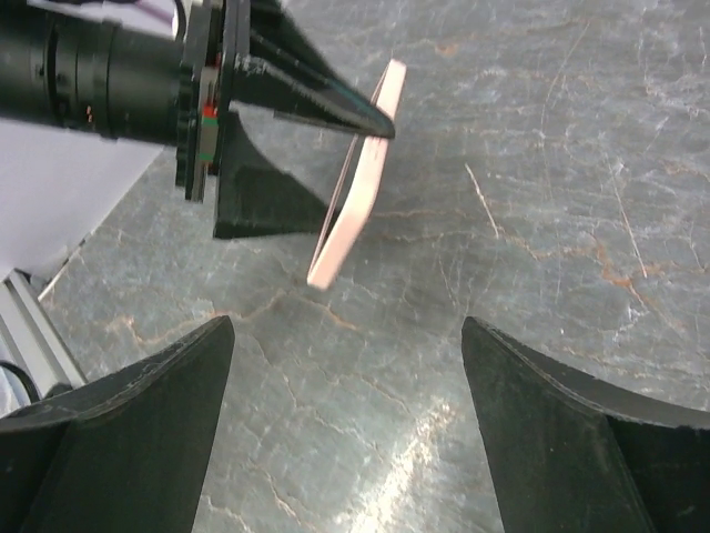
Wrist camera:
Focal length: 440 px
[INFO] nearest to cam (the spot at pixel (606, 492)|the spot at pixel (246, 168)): The spot at pixel (606, 492)
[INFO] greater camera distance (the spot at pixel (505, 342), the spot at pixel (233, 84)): The spot at pixel (233, 84)
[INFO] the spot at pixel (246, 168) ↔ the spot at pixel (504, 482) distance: 23.0 cm
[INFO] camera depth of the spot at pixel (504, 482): 11.0 cm
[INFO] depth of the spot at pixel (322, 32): 48.2 cm
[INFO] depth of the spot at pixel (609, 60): 32.1 cm
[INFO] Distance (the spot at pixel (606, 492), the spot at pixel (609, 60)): 35.2 cm
